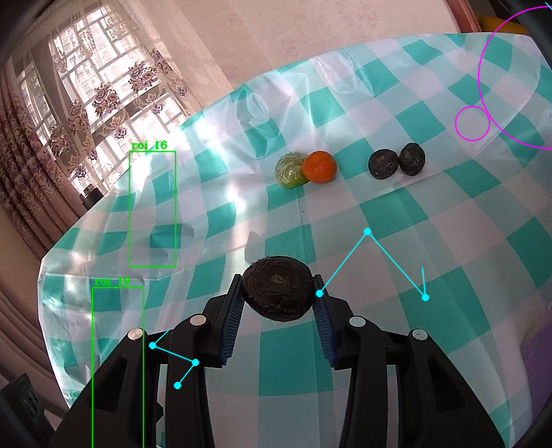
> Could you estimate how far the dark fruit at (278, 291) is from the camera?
Close to 0.104 meters.
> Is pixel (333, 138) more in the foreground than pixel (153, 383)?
no
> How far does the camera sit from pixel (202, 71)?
Roughly 0.693 meters from the viewpoint.
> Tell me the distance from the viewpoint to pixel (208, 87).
Roughly 0.765 meters.
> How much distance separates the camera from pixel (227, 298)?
About 0.093 meters.
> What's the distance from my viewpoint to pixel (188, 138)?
0.339 meters or so.
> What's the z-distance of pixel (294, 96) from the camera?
Maybe 0.291 meters.
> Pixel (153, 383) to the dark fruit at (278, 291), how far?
Around 0.073 meters, point to point.
